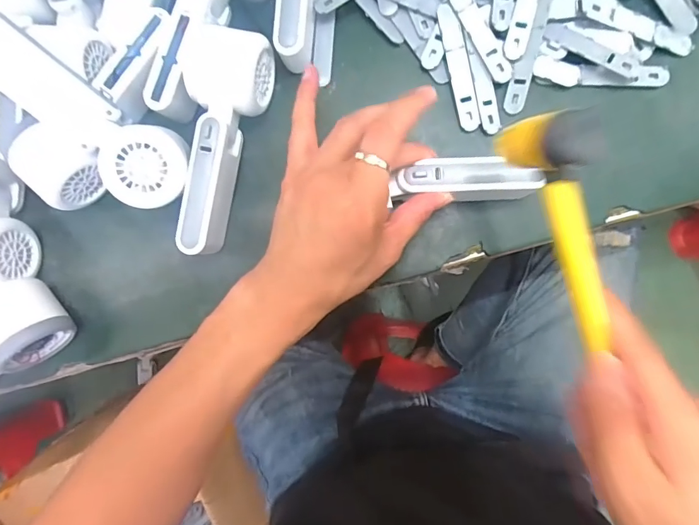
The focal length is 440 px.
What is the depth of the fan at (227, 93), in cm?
33.4
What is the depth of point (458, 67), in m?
0.332
